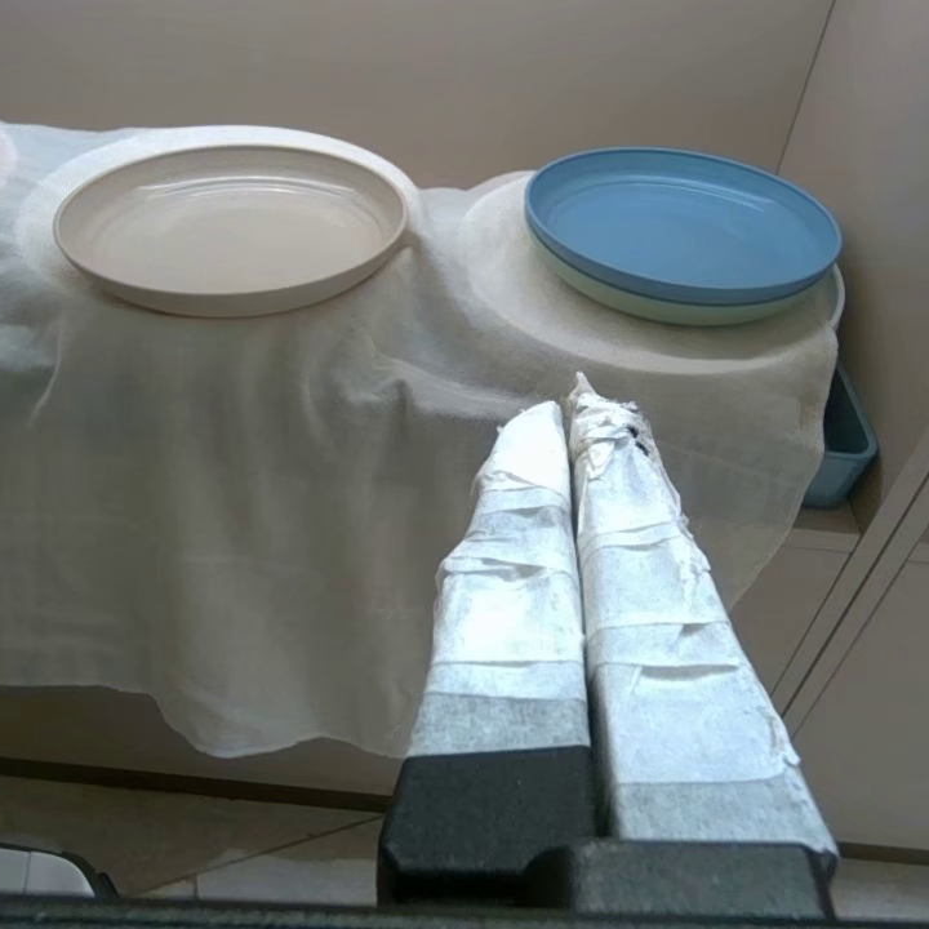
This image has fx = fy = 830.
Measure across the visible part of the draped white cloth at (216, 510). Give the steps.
Physical size ≈ 40.3 cm
Edges: (179, 731), (282, 130)
Size in the image = √((282 − 179)² + (731 − 130)²) = 610 px
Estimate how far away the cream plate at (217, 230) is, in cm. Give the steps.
Physical size ≈ 19.8 cm
Edges: (54, 230), (405, 230)
Size in the image = 405 − 54 = 351 px
Distance from the camera = focal length × physical size / size in the image = 830 × 19.8 / 351 = 46.8 cm
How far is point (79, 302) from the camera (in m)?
0.437
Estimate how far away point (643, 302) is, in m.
0.459
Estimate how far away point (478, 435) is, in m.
0.442
